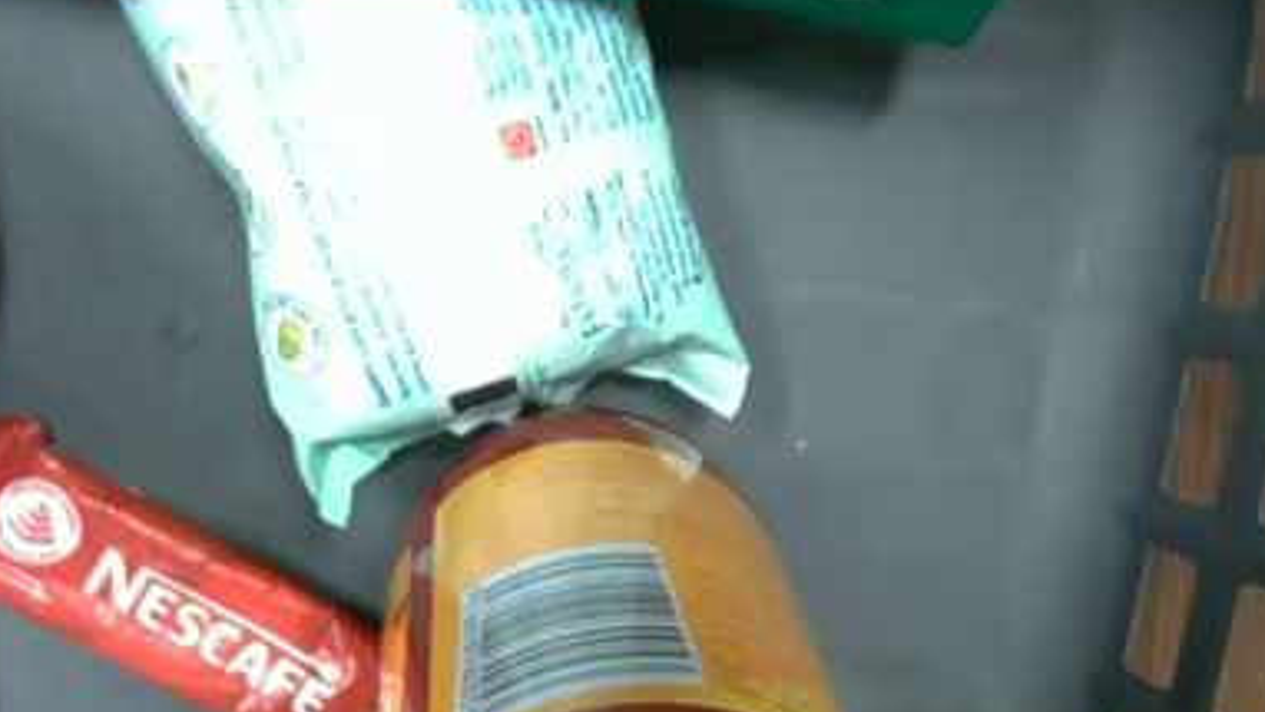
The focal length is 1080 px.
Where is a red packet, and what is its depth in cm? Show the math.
Position in the image: (4, 514)
Edges: (118, 660), (187, 524)
Apparent size = sqrt((187 - 118)**2 + (660 - 524)**2) = 153 px
True size ~ 2.7 cm
Distance from the camera = focal length * true size / apparent size = 1080 * 2.7 / 153 = 19.1 cm
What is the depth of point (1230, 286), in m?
0.184
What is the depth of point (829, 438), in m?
0.203
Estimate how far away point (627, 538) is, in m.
0.107
